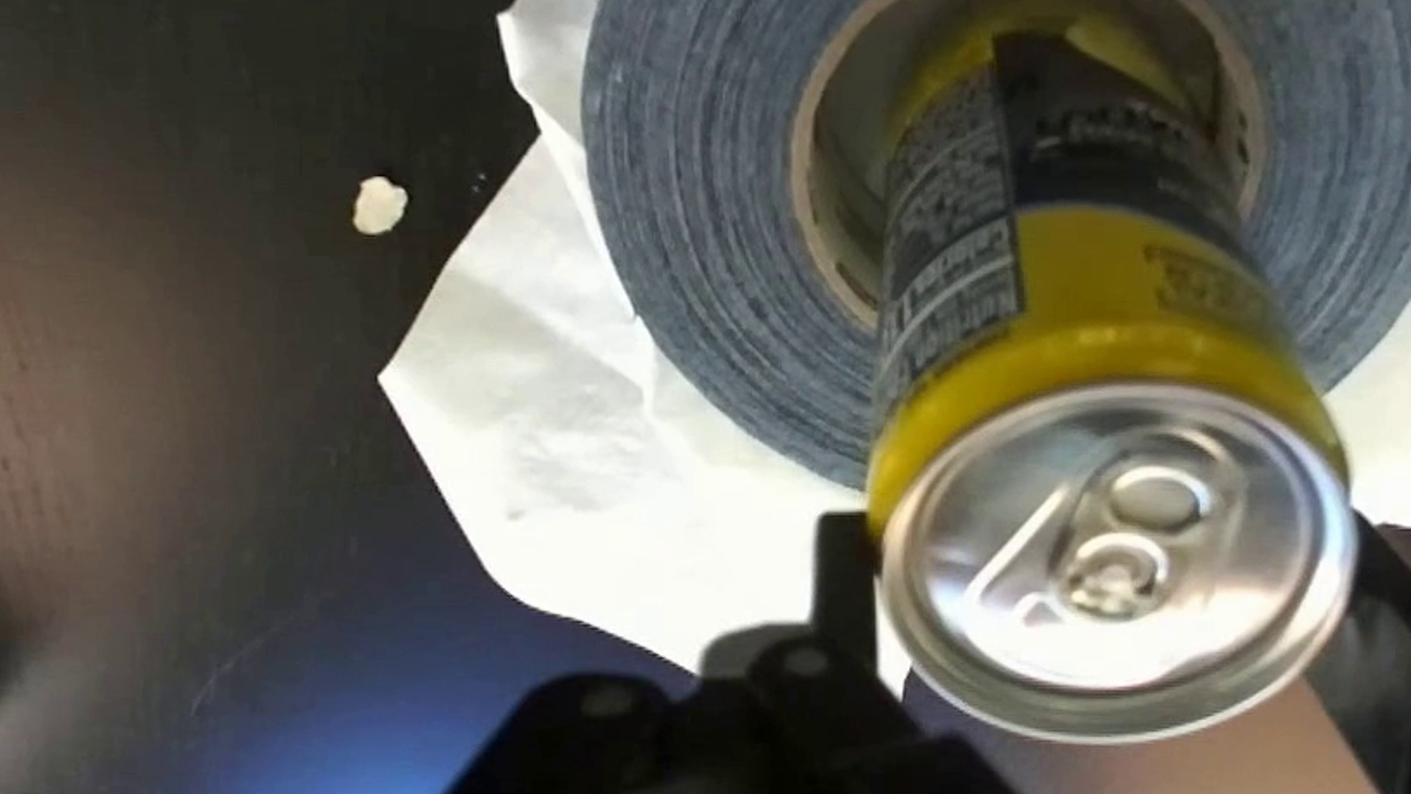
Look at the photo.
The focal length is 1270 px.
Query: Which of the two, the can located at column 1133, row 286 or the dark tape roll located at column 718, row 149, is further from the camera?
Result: The more distant is the dark tape roll.
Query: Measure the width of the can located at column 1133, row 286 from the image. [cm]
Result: That'd be about 5cm.
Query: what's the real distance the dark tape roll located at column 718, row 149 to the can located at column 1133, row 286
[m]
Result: About 0.11m.
